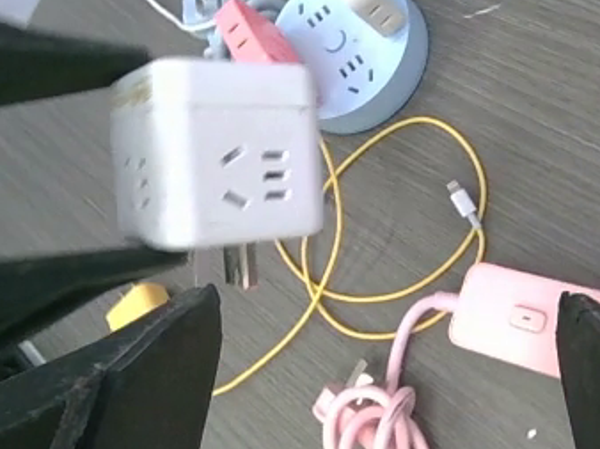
Relative to the white cube plug adapter, the round blue socket hub is on the right in the image.
Along the image's vertical axis, the round blue socket hub is displaced from the white cube plug adapter in this direction: up.
In terms of distance from the viewer, the white cube plug adapter is, compared with the round blue socket hub, closer.
